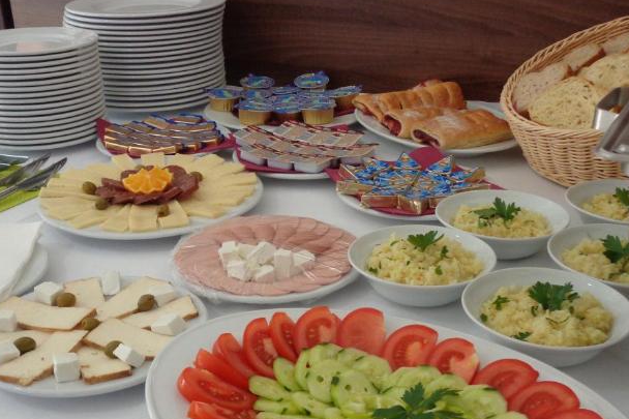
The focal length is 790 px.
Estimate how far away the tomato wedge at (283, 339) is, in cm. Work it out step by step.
Edges: (281, 310), (287, 359)
Real size ≈ 5.6 cm
Size in the image = √((287 - 281)² + (359 - 310)²) = 49 px
Distance from the camera = focal length × real size / size in the image = 790 × 5.6 / 49 = 90.3 cm
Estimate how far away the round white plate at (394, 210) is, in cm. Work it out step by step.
Edges: (341, 201), (435, 214)
Real size ≈ 15.9 cm
Size in the image = √((435 - 341)² + (214 - 201)²) = 95 px
Distance from the camera = focal length × real size / size in the image = 790 × 15.9 / 95 = 132.2 cm
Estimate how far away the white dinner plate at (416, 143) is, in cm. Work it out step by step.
Edges: (363, 129), (504, 120)
Real size ≈ 29.9 cm
Size in the image = √((504 - 363)² + (129 - 120)²) = 141 px
Distance from the camera = focal length × real size / size in the image = 790 × 29.9 / 141 = 167.5 cm
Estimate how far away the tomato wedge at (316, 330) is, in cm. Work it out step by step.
Edges: (316, 306), (316, 345)
Real size ≈ 4.5 cm
Size in the image = 345 - 306 = 39 px
Distance from the camera = focal length × real size / size in the image = 790 × 4.5 / 39 = 91.2 cm
